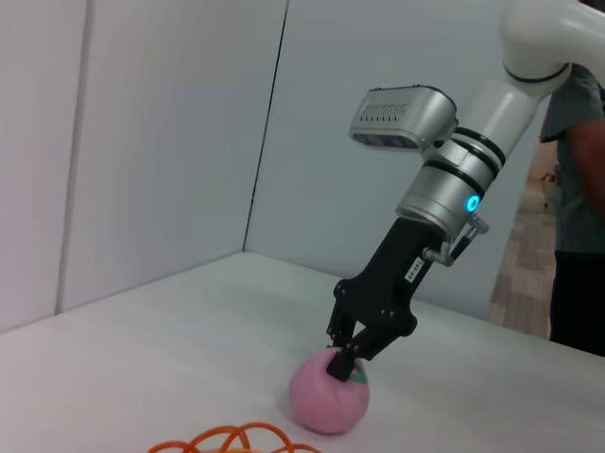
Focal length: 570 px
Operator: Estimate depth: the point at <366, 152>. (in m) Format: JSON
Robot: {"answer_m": 0.789}
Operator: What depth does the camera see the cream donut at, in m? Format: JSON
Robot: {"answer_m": null}
